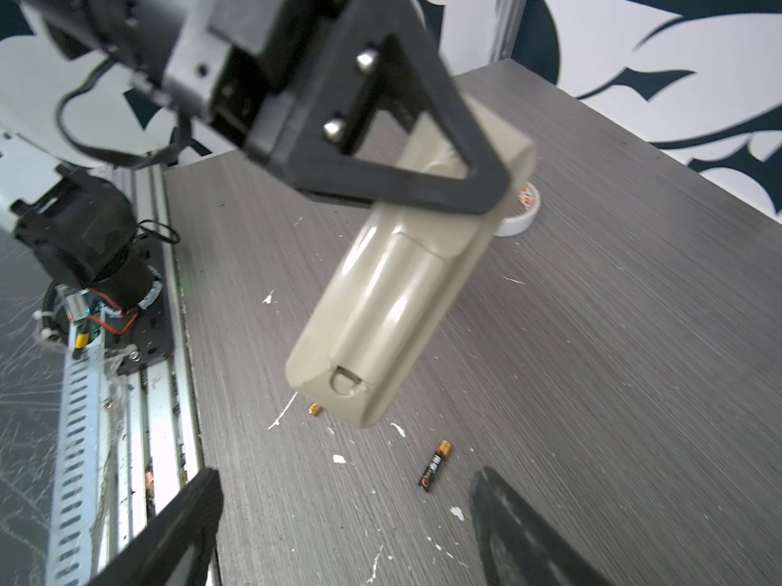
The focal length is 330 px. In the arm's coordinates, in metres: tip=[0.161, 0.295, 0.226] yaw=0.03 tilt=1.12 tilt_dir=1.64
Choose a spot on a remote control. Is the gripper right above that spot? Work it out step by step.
Remote control: pixel (386, 304)
Where the gripper would land: (368, 535)
Offset right in the image ≈ 0.018 m
Offset up in the image ≈ 0.059 m
Image right, in the arm's axes = (cos(yaw), sin(yaw)) = (cos(0.03), sin(0.03)) = (1.000, 0.030)
Image up, in the arm's axes = (-sin(yaw), cos(yaw)) = (-0.030, 1.000)
Move = offset right × image right + offset up × image up = 0.018 × (1.000, 0.030) + 0.059 × (-0.030, 1.000) = (0.016, 0.060) m
Goal = tip + move = (0.161, 0.295) + (0.016, 0.060) = (0.177, 0.355) m
Length of the move = √(0.016² + 0.060²) = 0.062 m
Lined up (within 0.02 m)? 0.062 ≥ 0.02, so no
